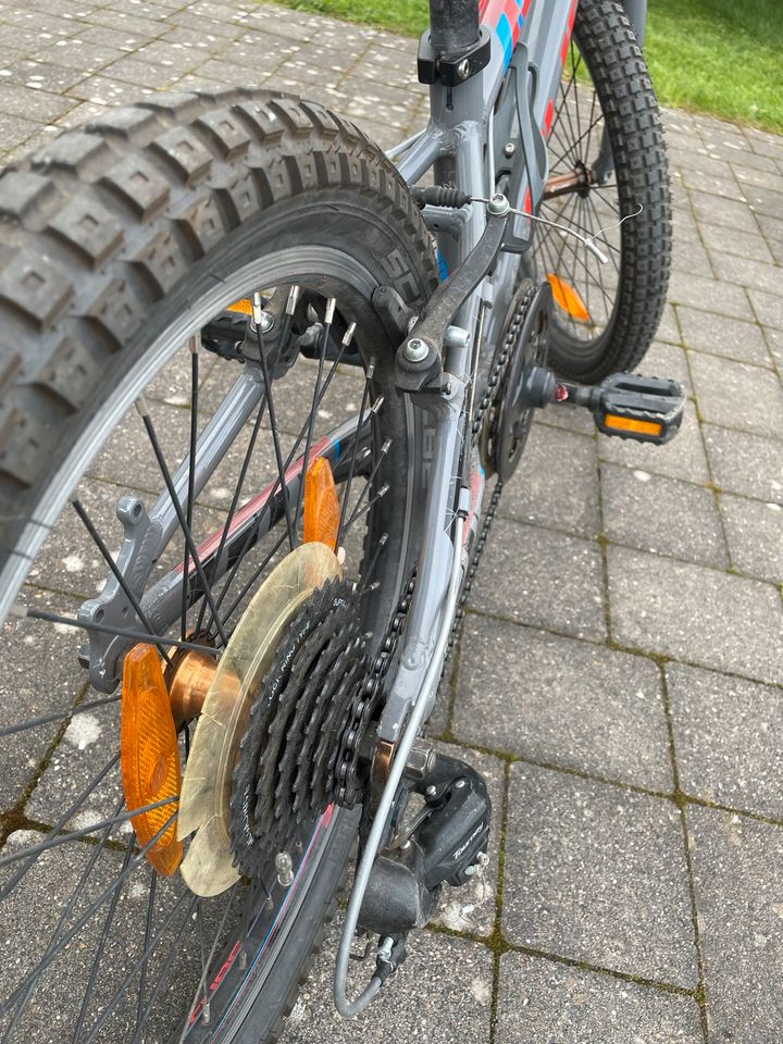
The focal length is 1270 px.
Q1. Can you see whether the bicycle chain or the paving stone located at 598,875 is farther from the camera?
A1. The paving stone.

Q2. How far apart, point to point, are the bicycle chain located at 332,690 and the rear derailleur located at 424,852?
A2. 153 mm.

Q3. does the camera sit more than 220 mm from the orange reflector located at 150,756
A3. Yep.

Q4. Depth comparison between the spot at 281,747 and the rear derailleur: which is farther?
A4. The rear derailleur.

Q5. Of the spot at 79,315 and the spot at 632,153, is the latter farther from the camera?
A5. Yep.

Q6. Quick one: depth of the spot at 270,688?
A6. 524 mm.

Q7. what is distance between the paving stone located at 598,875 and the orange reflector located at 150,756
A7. 358 mm.

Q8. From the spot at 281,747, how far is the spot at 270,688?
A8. 31 mm.

